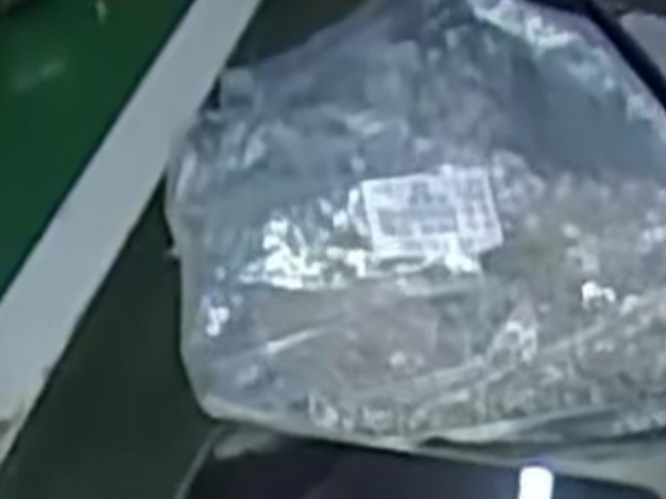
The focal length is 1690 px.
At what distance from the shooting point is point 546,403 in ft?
1.907

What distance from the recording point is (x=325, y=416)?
570 mm

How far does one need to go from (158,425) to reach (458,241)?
0.139 meters

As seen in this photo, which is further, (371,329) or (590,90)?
(590,90)

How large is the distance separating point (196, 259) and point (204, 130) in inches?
2.92

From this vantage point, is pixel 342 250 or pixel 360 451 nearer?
pixel 360 451

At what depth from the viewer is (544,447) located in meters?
0.567

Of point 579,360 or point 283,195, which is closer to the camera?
point 579,360

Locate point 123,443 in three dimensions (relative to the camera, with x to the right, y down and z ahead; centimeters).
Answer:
(-7.4, 6.8, 59.1)

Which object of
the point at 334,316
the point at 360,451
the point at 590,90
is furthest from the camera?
the point at 590,90

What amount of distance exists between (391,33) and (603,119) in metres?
0.097

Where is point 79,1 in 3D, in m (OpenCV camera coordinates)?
(-0.155, -0.153, 1.033)

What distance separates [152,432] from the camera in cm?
59.8

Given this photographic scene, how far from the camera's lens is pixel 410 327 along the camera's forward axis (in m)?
0.618

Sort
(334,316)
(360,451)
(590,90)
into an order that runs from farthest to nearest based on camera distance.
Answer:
1. (590,90)
2. (334,316)
3. (360,451)

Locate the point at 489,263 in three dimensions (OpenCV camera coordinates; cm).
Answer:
(5.8, 0.6, 64.6)

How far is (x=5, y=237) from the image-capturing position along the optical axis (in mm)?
1070

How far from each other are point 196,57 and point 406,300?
321 mm

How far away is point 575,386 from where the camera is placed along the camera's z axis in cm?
58.8

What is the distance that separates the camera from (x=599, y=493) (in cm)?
52.6

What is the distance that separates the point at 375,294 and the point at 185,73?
12.38 inches

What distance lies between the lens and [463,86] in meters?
0.712

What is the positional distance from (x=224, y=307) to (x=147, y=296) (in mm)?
72
